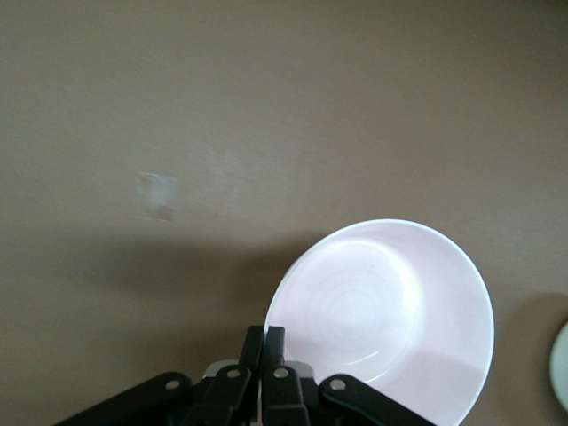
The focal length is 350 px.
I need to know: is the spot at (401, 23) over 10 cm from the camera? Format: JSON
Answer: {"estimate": true}
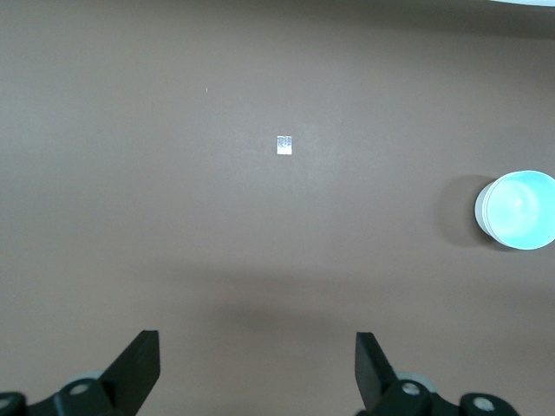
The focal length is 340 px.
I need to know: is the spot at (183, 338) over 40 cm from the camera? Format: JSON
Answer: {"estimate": true}
